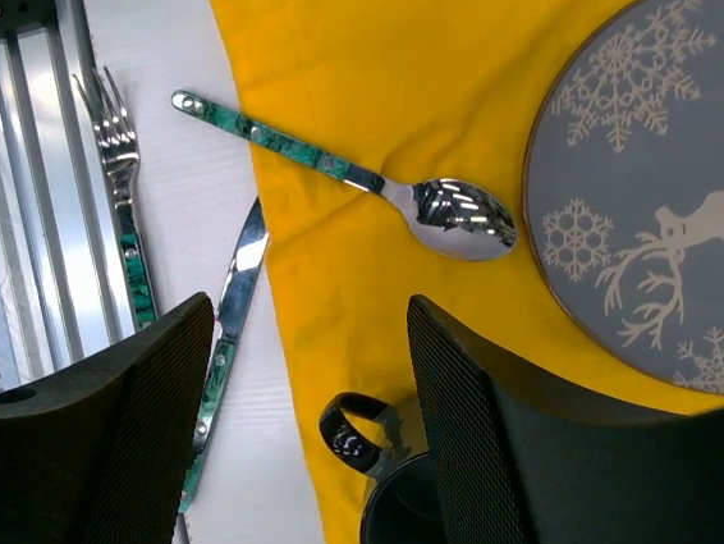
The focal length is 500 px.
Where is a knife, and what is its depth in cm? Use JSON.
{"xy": [247, 257], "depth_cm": 30.5}
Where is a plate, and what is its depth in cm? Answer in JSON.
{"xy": [626, 160], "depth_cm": 26.4}
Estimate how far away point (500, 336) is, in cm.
28.3
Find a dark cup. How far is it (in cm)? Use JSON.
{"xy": [401, 520], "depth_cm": 27.6}
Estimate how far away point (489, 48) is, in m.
0.272
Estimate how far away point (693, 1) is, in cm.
24.8
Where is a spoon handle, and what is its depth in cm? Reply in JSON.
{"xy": [188, 103], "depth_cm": 30.0}
